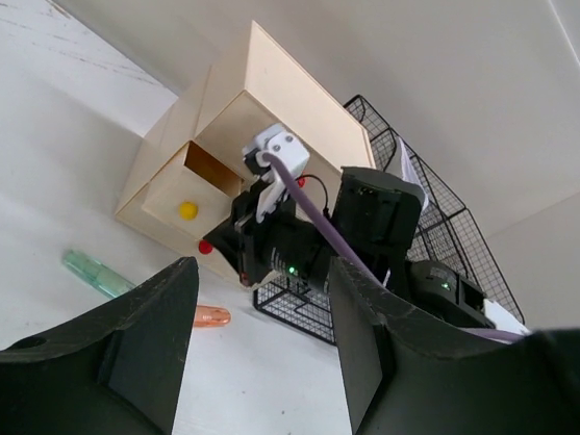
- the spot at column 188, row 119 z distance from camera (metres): 0.455
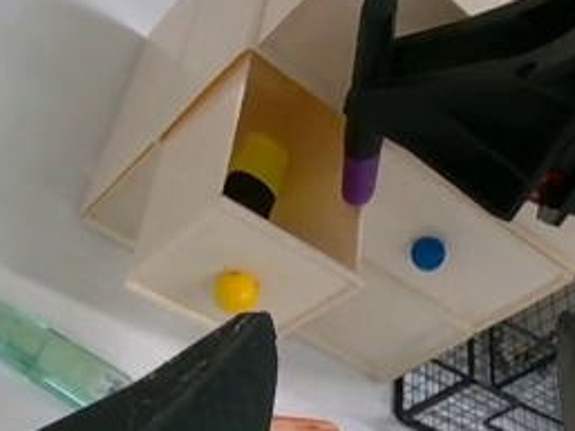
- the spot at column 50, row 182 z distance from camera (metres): 0.500
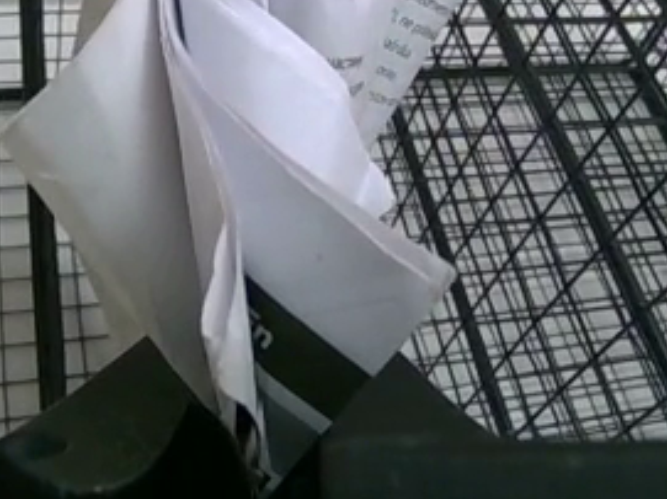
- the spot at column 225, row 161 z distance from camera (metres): 0.083
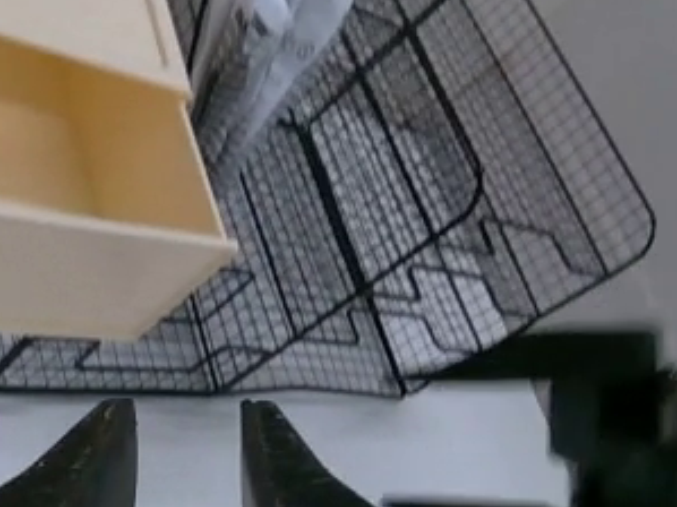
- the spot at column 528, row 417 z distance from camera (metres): 0.912
